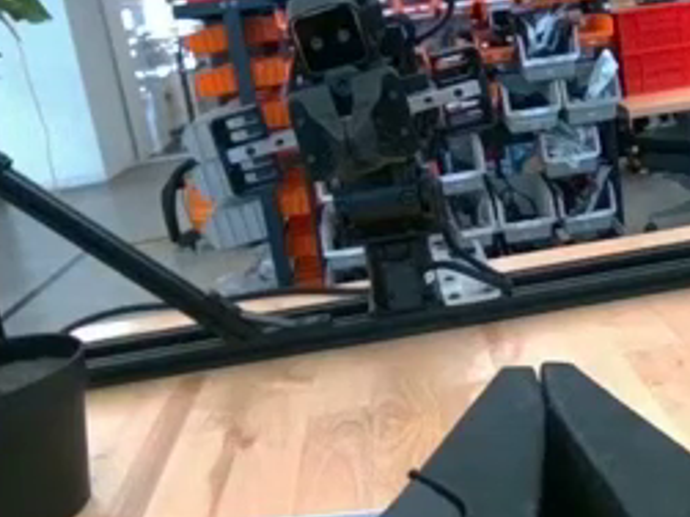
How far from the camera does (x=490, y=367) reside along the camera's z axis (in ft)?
1.968

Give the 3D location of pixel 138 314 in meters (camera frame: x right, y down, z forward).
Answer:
(-0.177, 0.049, 0.811)

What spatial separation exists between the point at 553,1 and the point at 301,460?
141.6 cm

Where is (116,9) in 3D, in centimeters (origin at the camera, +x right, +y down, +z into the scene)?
(-102.0, -113.0, 419.4)

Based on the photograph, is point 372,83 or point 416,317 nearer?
point 372,83

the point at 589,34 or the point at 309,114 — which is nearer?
the point at 309,114

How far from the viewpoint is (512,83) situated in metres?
1.799

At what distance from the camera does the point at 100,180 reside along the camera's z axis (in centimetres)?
416.8

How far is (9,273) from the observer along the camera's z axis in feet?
10.997

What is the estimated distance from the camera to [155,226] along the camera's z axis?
11.281 ft

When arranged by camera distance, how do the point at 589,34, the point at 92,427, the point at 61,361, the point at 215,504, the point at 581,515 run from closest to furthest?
the point at 581,515 → the point at 215,504 → the point at 61,361 → the point at 92,427 → the point at 589,34

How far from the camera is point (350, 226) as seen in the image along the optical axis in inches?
26.03

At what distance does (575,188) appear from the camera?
194.4cm

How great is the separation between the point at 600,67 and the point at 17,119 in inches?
118.04

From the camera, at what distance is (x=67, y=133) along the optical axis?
161.81 inches

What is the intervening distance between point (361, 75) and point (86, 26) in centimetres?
385.7

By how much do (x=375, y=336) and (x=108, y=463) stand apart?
0.210 m

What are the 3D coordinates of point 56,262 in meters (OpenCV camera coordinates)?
(-1.030, 0.014, 3.385)

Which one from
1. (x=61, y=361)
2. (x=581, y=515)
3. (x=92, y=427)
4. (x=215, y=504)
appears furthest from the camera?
(x=92, y=427)

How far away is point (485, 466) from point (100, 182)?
4259mm

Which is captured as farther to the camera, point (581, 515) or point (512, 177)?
point (512, 177)

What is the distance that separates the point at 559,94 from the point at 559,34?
12.1cm

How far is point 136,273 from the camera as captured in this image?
0.695m
